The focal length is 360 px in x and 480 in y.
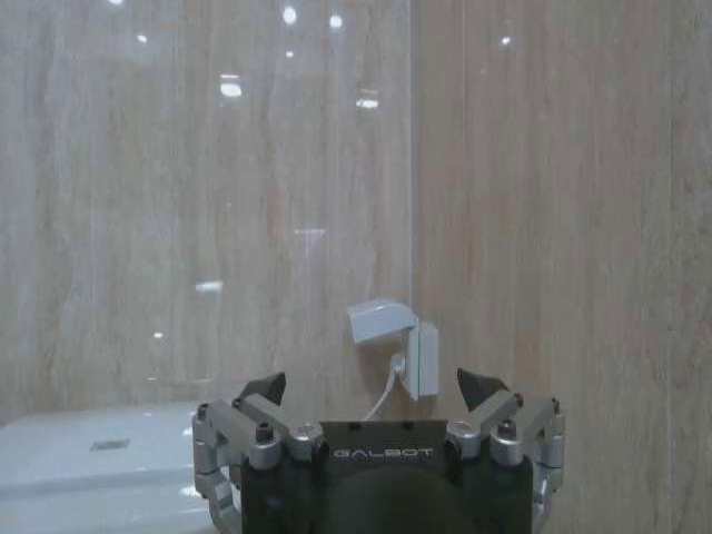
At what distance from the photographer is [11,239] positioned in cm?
61.6

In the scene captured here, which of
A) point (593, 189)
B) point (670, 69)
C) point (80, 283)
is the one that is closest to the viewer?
point (670, 69)

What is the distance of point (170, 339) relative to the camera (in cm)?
63.1

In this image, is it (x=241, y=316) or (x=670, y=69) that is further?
(x=241, y=316)

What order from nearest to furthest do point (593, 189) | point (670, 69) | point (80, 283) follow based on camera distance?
point (670, 69) < point (593, 189) < point (80, 283)

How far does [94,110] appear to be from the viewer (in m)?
0.648

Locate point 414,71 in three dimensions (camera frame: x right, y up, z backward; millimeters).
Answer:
(110, 302, -722)

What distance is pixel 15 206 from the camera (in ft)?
2.033

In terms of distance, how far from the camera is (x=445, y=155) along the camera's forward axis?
64.7 cm

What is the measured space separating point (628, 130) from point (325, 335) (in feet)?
1.621

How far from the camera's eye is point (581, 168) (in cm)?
34.1

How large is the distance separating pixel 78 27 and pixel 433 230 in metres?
0.709

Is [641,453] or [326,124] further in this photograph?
[326,124]

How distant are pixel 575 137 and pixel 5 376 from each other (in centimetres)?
86.9

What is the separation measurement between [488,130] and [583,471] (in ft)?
1.093

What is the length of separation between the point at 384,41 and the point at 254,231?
1.253 ft

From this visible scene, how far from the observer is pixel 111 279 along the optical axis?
631 millimetres

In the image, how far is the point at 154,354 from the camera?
62.6 cm

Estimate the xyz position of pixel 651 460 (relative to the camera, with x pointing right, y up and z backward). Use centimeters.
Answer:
(22.8, -11.0, -28.0)

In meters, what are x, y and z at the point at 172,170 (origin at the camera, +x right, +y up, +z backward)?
(-0.341, 0.140, -0.655)

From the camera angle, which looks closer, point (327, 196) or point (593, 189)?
point (593, 189)

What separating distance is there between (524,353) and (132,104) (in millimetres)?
722

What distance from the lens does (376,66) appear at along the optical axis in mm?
713
